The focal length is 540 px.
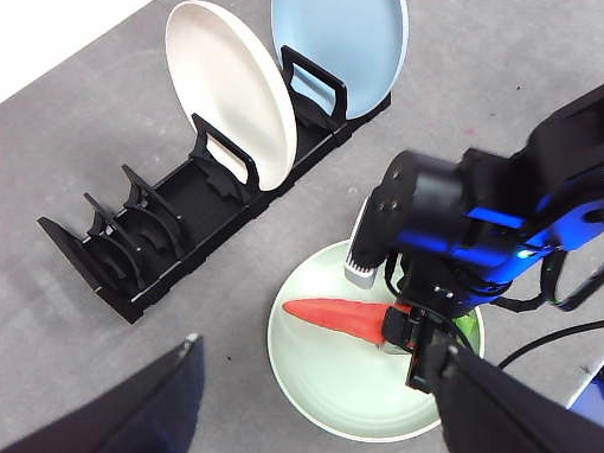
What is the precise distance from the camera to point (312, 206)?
2.028ft

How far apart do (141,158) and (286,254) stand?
0.246m

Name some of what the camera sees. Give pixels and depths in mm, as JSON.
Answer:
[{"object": "rack", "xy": [167, 236], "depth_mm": 601}, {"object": "blue plate", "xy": [338, 29], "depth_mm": 633}, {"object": "carrot", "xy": [326, 314], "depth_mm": 510}, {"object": "cream-white plate", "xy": [225, 87], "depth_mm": 592}]

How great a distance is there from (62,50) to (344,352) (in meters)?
0.619

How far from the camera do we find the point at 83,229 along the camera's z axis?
648 millimetres

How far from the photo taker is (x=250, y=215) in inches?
24.14

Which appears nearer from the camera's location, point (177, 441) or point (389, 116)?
point (177, 441)

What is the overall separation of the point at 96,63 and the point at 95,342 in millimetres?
442

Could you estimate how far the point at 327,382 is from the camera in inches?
19.76

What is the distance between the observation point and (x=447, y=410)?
116 millimetres

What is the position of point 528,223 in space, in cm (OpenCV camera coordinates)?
(12.7, -0.2, 29.9)

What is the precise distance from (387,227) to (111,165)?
1.571 ft

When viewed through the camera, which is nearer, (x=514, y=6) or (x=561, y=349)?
(x=561, y=349)

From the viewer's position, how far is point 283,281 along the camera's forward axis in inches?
22.48

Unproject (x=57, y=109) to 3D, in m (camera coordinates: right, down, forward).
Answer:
(-0.338, -0.161, 0.764)

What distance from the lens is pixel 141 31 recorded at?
0.835 m

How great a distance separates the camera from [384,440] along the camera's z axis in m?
0.454

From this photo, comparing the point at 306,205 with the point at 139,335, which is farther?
the point at 306,205
